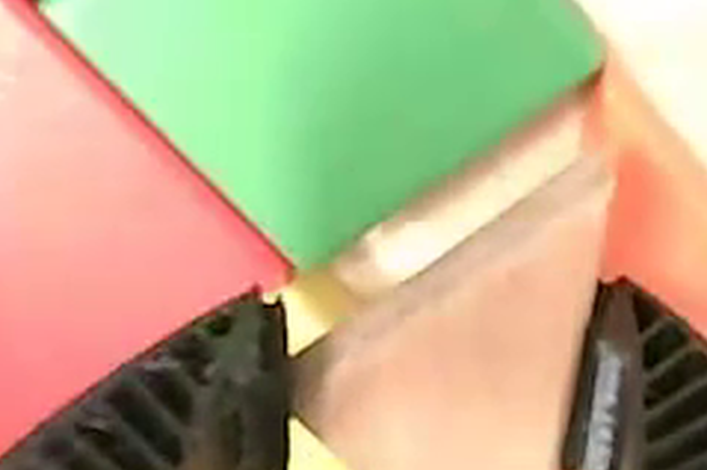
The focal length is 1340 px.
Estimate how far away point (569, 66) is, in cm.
12.6
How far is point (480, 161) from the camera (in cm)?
13.5
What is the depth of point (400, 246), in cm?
14.0
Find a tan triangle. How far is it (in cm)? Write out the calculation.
Pixel: (442, 382)
Edge pixels: (327, 339), (570, 390)
Apparent size = √((570 − 327)² + (390 − 339)²) = 248 px
Real size ≈ 2.2 cm
Depth = focal length × real size / apparent size = 1340 × 2.2 / 248 = 11.9 cm
